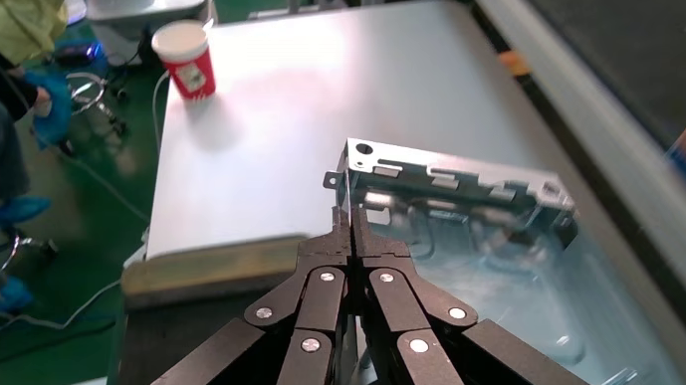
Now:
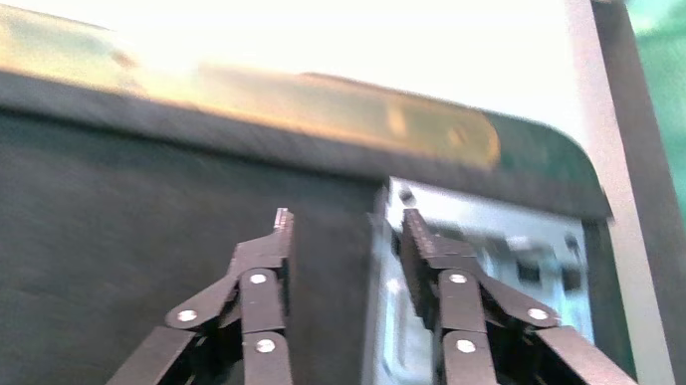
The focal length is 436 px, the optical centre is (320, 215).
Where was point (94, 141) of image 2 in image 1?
hidden
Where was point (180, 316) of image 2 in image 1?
on the gripper
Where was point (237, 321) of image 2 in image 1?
on the gripper
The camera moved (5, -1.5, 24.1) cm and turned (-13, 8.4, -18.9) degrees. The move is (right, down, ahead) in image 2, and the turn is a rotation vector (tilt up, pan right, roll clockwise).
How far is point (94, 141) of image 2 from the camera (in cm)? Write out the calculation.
Match in image 1: hidden, so can't triangulate
Depth by eye: about 21.4 cm
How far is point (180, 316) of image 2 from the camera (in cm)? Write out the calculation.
Match in image 1: it moves with the camera, so can't triangulate
Depth by eye: about 9.3 cm
